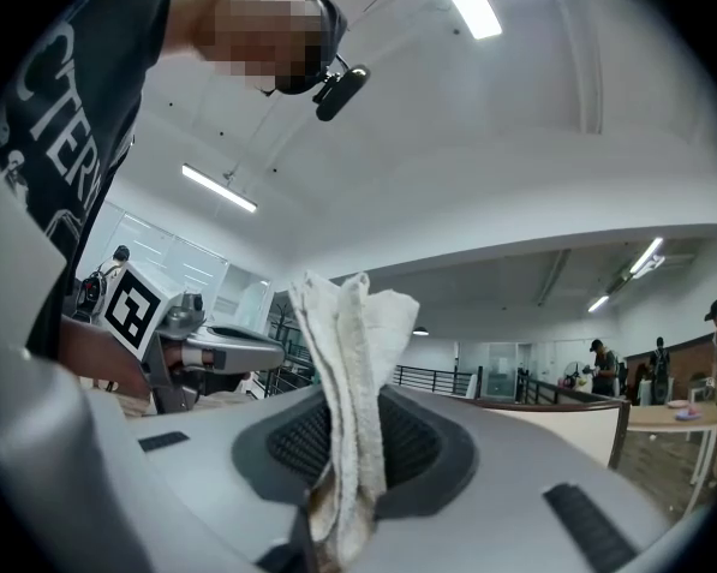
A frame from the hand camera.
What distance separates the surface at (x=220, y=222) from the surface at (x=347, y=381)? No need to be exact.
About 397 centimeters apart.
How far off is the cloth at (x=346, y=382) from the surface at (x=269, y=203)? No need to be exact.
It's about 385 centimeters.
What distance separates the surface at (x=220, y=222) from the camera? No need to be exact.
Roughly 284 centimeters.
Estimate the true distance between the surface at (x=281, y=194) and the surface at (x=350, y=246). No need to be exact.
approx 180 centimeters
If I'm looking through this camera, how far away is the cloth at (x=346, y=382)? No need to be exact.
9 centimeters from the camera.
